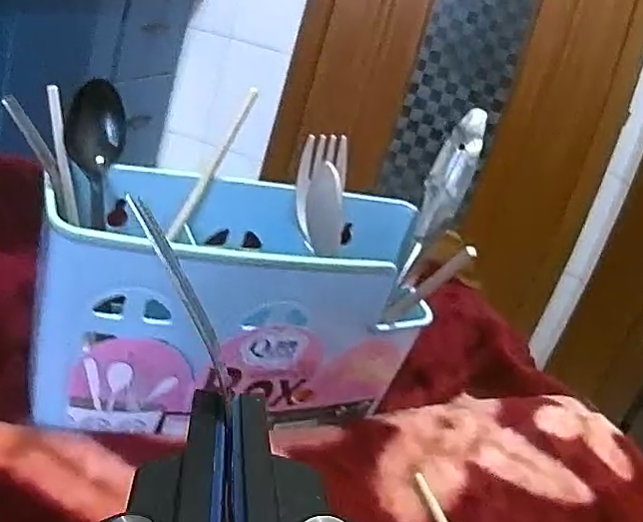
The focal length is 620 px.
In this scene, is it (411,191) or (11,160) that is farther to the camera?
(411,191)

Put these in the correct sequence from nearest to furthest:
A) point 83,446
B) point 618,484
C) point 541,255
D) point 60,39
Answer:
1. point 83,446
2. point 618,484
3. point 60,39
4. point 541,255

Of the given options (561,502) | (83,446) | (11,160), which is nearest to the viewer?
(83,446)

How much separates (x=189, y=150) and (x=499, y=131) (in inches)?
32.89

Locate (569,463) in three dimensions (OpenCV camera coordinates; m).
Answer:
(0.154, 0.122, 0.341)

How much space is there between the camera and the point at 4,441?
0.22 metres

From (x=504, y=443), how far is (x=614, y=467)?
8.7 centimetres

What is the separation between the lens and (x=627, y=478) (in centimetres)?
34.3

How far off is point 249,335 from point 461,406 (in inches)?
6.48

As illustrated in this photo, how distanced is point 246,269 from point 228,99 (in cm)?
143.8

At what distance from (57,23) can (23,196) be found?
2.100 feet

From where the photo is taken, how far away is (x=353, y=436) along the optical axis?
0.31 meters

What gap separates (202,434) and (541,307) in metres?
1.68

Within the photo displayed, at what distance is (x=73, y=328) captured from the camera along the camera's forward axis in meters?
0.23

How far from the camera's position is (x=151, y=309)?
231 mm

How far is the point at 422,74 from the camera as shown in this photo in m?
1.50

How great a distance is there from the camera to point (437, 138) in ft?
5.11

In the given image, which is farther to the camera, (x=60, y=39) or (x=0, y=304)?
(x=60, y=39)

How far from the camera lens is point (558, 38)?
1406mm

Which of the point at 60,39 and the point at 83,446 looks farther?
the point at 60,39

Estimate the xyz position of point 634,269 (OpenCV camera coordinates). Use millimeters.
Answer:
(707, 23, 1262)

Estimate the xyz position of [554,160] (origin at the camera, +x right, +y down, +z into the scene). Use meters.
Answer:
(0.612, -0.255, 1.514)

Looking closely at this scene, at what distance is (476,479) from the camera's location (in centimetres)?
30.7
